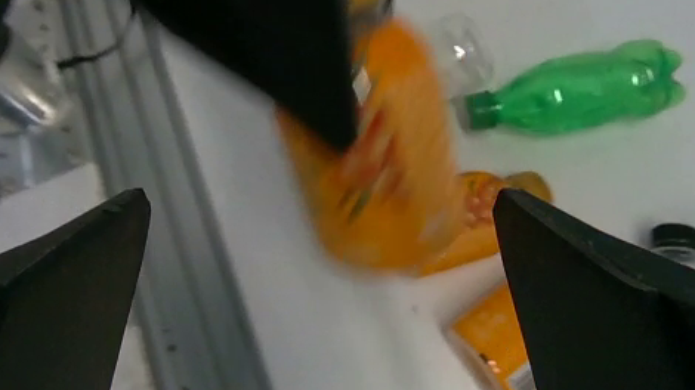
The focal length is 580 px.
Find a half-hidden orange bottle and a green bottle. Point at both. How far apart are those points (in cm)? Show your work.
Half-hidden orange bottle: at (383, 198), depth ≈ 20.6 cm
Green bottle: at (577, 92), depth ≈ 43.7 cm
Gap in the image plane ≈ 17.5 cm
Depth gap = 43.7 - 20.6 = 23.1 cm
Distance = √(gap in the image plane² + depth gap²) = √(17.5² + 23.1²) = 29.0 cm
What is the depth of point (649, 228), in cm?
43.0
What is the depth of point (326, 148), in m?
0.20
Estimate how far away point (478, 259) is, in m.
0.41
